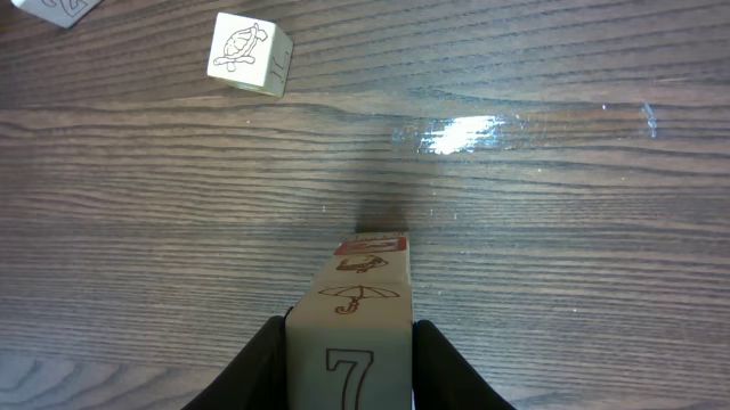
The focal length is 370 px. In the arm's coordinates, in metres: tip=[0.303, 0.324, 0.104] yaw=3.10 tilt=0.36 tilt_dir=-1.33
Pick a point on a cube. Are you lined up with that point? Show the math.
Cube: pixel (249, 60)
Spot straight below the gripper: (360, 339)
Error right in the picture ≈ -0.064 m
Error up in the picture ≈ 0.096 m
Picture right, in the arm's axes = (cos(yaw), sin(yaw)) = (cos(3.10), sin(3.10)) = (-0.999, 0.042)
Picture up, in the arm's axes = (-sin(yaw), cos(yaw)) = (-0.042, -0.999)
Move = error right × picture right + error up × picture up = -0.064 × (-0.999, 0.042) + 0.096 × (-0.042, -0.999) = (0.060, -0.099) m
New position = tip + move = (0.303, 0.324) + (0.060, -0.099) = (0.363, 0.225) m
Distance to move = √(0.060² + (-0.099)²) = 0.116 m
Lined up (within 0.02 m)? 0.116 ≥ 0.02, so no
